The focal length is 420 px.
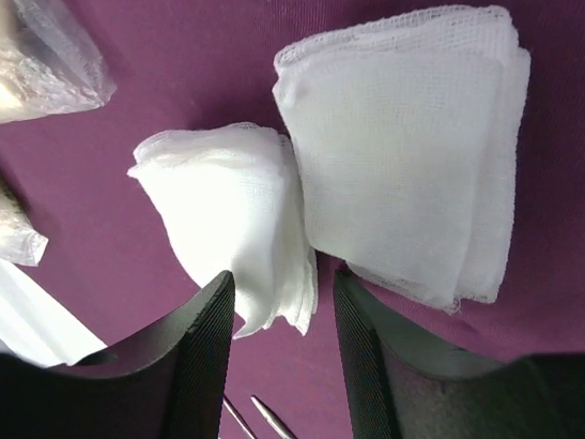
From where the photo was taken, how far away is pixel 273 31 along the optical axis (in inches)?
4.27

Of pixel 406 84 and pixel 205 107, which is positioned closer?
pixel 406 84

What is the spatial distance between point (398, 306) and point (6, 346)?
35.38 inches

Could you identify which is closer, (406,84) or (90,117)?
(406,84)

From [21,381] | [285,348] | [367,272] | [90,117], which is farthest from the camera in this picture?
[285,348]

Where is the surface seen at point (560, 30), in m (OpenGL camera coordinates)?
(0.051, 0.036, -0.078)

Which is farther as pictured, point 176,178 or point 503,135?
point 176,178

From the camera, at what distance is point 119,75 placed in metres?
0.148

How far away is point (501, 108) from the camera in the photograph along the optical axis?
82 millimetres

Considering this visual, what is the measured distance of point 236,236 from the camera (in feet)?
0.446

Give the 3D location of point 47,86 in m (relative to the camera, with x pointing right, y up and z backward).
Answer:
(-0.087, 0.047, -0.145)

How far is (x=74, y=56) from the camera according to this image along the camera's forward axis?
142 millimetres

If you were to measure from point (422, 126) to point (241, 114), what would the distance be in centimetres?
6.3

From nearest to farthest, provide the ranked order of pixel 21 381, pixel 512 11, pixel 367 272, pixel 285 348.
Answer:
pixel 21 381 → pixel 512 11 → pixel 367 272 → pixel 285 348

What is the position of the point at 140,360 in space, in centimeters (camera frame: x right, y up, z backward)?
(-2.6, -2.4, -6.9)

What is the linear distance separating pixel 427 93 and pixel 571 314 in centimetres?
7.9

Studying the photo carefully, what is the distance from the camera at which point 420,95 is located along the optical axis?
0.084 metres

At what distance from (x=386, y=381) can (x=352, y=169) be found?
0.175 ft

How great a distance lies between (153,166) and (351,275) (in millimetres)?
74

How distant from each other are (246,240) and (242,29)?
63 millimetres

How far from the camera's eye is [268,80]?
11.9 cm

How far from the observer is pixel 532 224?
105 mm

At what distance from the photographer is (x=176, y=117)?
147 mm
